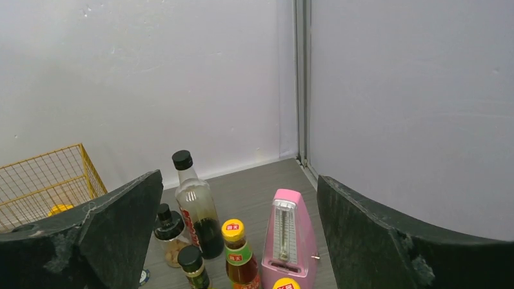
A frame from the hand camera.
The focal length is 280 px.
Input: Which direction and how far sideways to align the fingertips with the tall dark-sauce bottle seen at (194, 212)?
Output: 8.5 centimetres to the left
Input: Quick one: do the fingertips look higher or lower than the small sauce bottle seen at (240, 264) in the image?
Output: Higher
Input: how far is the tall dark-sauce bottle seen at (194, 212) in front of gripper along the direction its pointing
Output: About 14.8 centimetres
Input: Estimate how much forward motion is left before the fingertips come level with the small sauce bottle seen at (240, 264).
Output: About 4.9 centimetres
